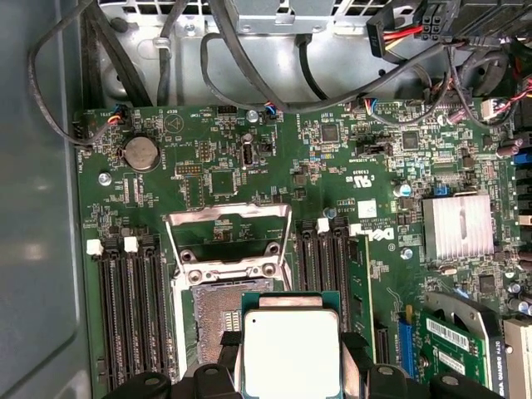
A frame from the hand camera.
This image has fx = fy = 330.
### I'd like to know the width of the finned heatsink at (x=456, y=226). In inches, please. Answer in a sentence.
The finned heatsink at (x=456, y=226) is roughly 1.9 inches across.

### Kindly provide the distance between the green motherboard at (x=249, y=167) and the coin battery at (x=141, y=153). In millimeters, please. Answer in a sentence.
The green motherboard at (x=249, y=167) and the coin battery at (x=141, y=153) are 67 millimeters apart.

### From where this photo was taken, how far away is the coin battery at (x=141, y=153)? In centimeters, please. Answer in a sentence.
From where the picture was taken, the coin battery at (x=141, y=153) is about 20.1 centimeters away.

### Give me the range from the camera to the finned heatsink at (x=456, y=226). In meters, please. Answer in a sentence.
The estimated depth of the finned heatsink at (x=456, y=226) from the camera is 0.222 meters.

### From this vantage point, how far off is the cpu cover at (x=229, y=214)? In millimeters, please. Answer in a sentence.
Along the camera's viewing axis, the cpu cover at (x=229, y=214) is 211 millimeters out.

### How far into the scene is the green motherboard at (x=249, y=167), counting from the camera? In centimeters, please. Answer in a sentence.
In camera coordinates, the green motherboard at (x=249, y=167) has a depth of 21.4 centimeters.

